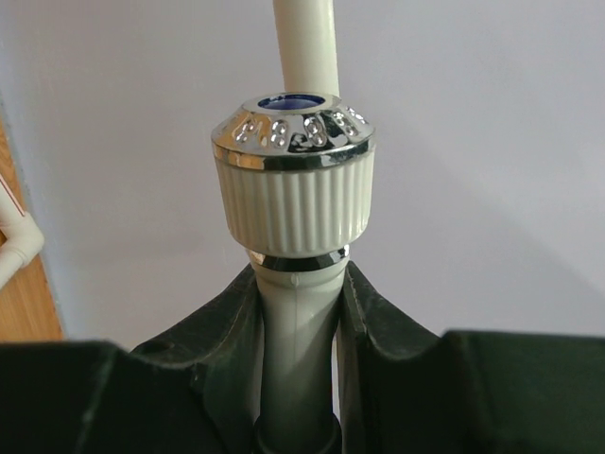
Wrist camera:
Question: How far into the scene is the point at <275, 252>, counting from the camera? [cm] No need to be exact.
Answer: Estimated at 10 cm.

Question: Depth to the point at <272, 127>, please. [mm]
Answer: The point at <272, 127> sits about 92 mm away.

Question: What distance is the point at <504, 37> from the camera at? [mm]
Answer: I'd say 473 mm.

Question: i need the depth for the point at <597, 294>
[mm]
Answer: 550 mm, roughly.

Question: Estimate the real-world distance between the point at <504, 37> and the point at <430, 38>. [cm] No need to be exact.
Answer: That's roughly 9 cm.

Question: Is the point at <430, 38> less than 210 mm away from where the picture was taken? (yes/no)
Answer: no

